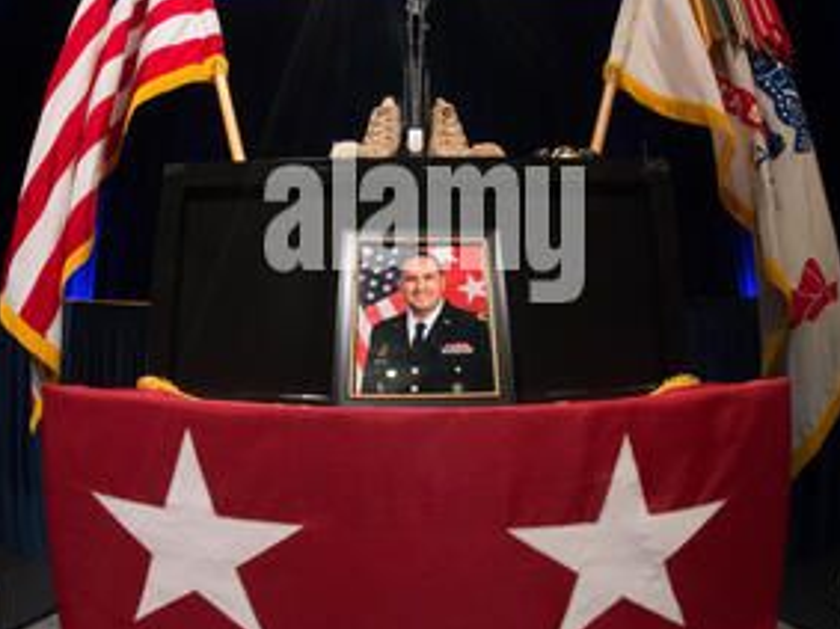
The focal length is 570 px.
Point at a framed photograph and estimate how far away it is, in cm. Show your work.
Pixel: (422, 324)
Endpoints: (342, 253), (509, 402)
Apparent size = √((509 − 342)² + (402 − 253)²) = 224 px
Actual size ≈ 42.8 cm
Depth = focal length × actual size / apparent size = 570 × 42.8 / 224 = 108.9 cm
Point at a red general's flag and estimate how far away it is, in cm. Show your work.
Pixel: (420, 535)
Endpoints: (51, 535), (782, 535)
Apparent size = 782 − 51 = 731 px
Actual size ≈ 115.9 cm
Depth = focal length × actual size / apparent size = 570 × 115.9 / 731 = 90.4 cm
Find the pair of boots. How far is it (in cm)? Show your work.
Pixel: (393, 134)
Endpoints: (336, 143), (500, 146)
Apparent size = √((500 − 336)² + (146 − 143)²) = 164 px
Actual size ≈ 38.4 cm
Depth = focal length × actual size / apparent size = 570 × 38.4 / 164 = 133.5 cm
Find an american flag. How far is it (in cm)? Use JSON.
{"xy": [105, 87], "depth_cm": 137.0}
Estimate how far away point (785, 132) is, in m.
1.445
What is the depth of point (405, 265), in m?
1.131
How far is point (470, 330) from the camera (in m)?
1.106
